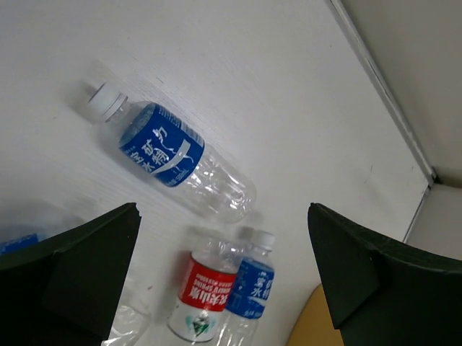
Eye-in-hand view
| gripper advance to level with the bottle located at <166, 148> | 11.2cm. |
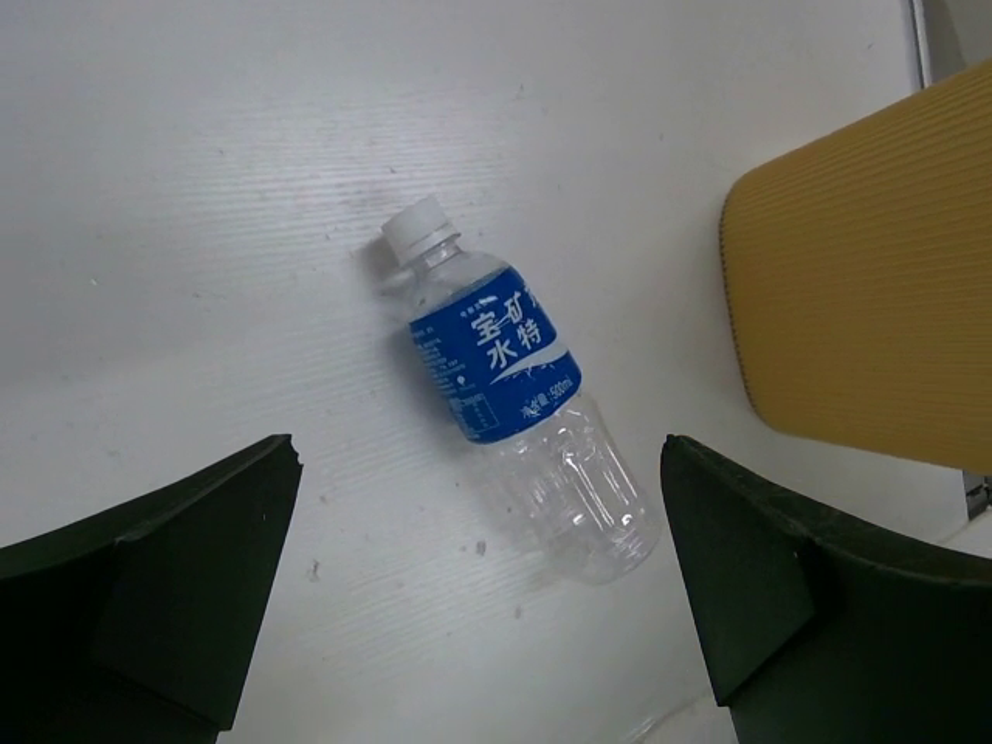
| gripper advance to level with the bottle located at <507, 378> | 9.1cm. |
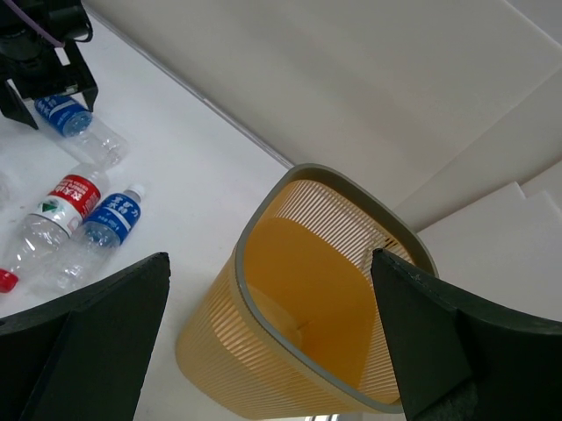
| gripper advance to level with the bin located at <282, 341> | 2.2cm. |
